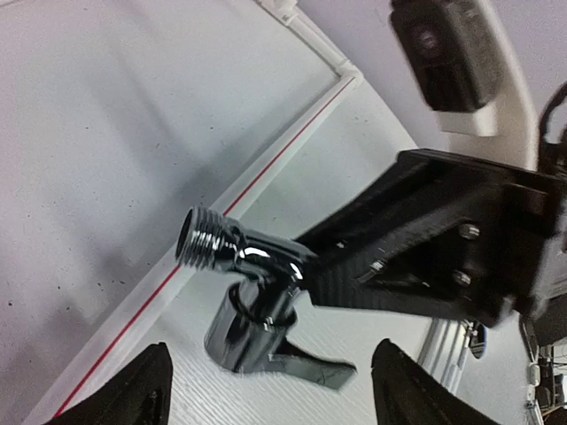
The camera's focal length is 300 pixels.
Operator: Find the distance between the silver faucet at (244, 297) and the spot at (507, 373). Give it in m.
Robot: 0.705 m
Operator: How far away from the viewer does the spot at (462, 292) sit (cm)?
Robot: 10.7 cm
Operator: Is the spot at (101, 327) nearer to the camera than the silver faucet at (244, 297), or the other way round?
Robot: the silver faucet at (244, 297)
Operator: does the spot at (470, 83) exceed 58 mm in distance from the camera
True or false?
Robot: true
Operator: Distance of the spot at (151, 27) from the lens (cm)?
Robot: 31.3 cm
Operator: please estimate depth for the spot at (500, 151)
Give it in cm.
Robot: 11.6 cm
